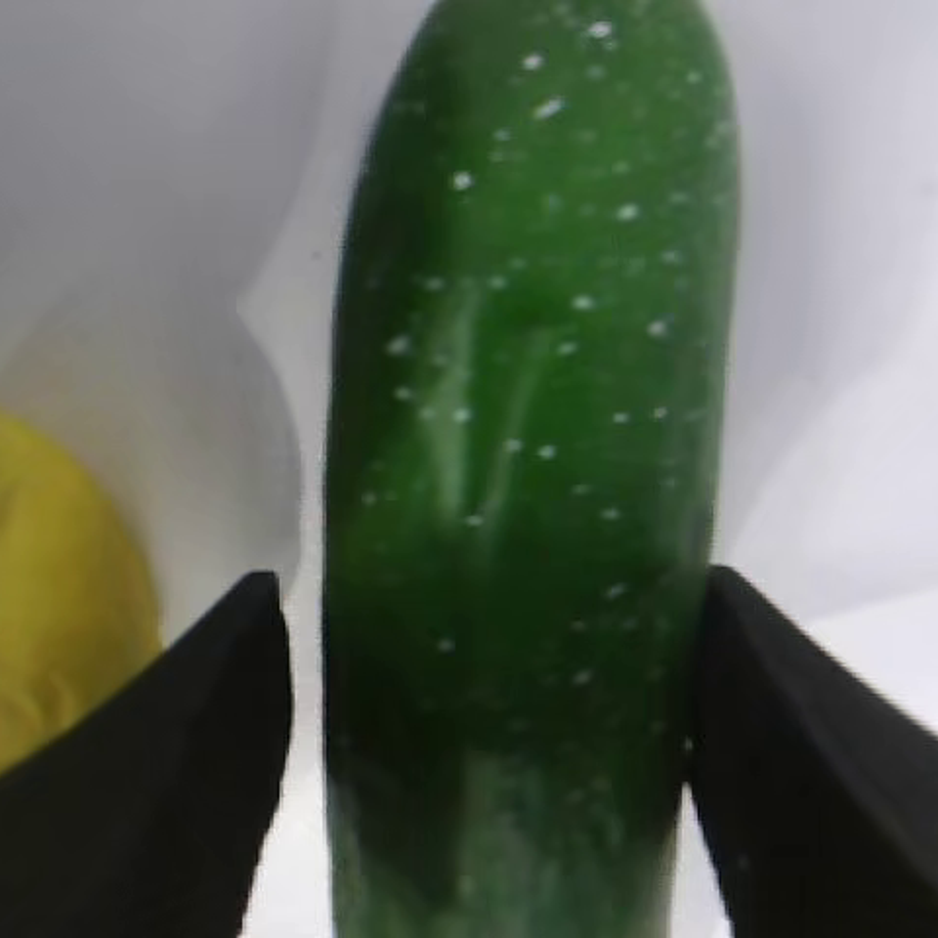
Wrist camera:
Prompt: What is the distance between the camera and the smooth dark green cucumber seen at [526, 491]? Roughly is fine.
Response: ~91 millimetres.

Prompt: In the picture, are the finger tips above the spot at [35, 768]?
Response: Yes.

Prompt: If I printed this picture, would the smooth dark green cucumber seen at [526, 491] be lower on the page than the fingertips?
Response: No.

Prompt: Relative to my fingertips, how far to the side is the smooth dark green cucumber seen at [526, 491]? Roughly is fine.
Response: 4 millimetres to the right.

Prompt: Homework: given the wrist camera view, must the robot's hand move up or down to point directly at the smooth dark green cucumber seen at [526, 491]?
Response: Up.

